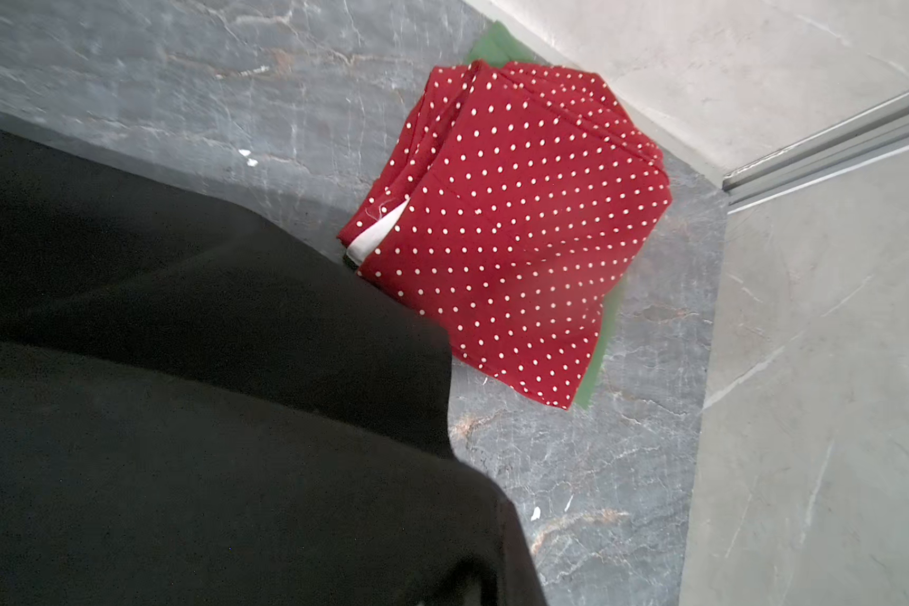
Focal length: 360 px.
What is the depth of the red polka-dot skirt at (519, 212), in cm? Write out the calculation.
True size: about 19.2 cm
Endpoints: (396, 145), (624, 270)
Size in pixels = sqrt((624 - 396)^2 + (270 - 145)^2) = 260 px
Distance from the camera = focal length * true size / size in pixels = 360 * 19.2 / 260 = 26.6 cm
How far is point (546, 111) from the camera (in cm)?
25.3
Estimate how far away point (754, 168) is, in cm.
44.4
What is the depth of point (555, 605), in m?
0.295
